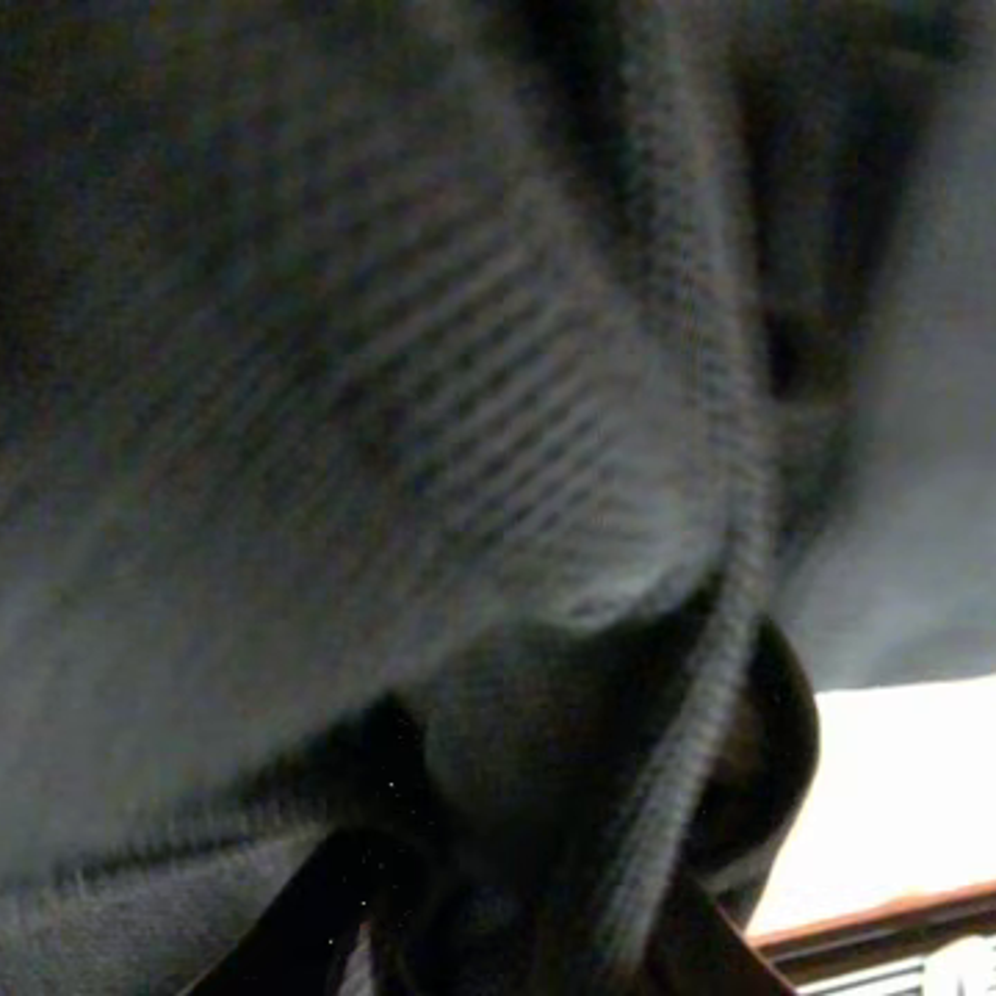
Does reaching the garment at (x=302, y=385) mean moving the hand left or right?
left
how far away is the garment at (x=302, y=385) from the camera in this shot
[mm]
69 mm
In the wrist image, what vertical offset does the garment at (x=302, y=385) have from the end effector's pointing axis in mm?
50 mm up
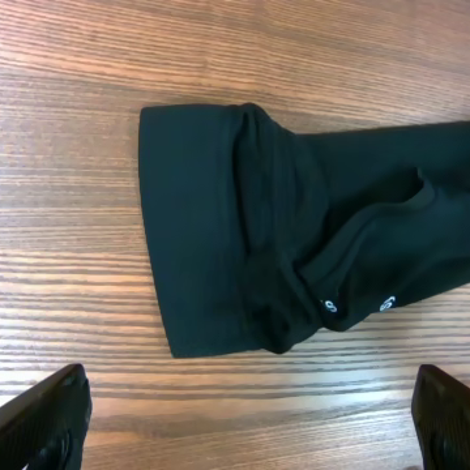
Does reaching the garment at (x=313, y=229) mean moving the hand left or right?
right
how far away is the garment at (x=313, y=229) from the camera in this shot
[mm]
337 mm
